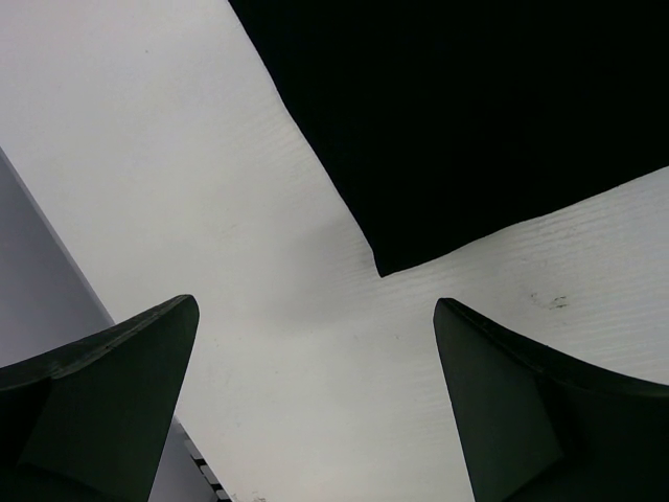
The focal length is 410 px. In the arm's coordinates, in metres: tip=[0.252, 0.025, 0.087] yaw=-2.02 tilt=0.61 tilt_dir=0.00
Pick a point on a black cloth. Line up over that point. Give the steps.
Black cloth: at (458, 120)
Where the gripper would land: (362, 243)
Gap right in the picture ≈ 0.044 m
Gap up in the picture ≈ 0.063 m
Picture right, in the arm's axes = (cos(yaw), sin(yaw)) = (cos(-2.02), sin(-2.02)) = (-0.434, -0.901)
Picture up, in the arm's axes = (-sin(yaw), cos(yaw)) = (0.901, -0.434)
Move = gap right · picture right + gap up · picture up = 0.044 · (-0.434, -0.901) + 0.063 · (0.901, -0.434) = (0.038, -0.067) m
Goal = tip + move = (0.252, 0.025) + (0.038, -0.067) = (0.290, -0.042) m
Length of the move = √(0.038² + (-0.067)²) = 0.077 m
Lined up already (within 0.02 m)? 0.077 ≥ 0.02, so no
